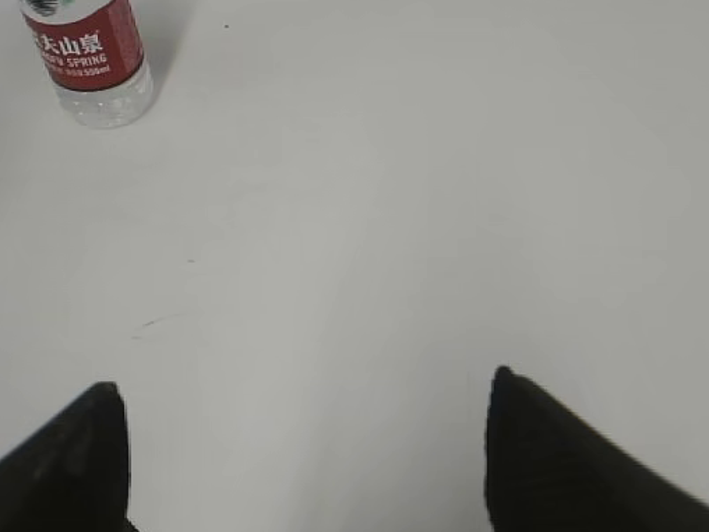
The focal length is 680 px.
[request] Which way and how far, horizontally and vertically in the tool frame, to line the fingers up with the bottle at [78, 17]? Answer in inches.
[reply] Left 4.7 in, then up 1.8 in
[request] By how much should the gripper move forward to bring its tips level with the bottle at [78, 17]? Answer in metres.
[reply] 0.313 m
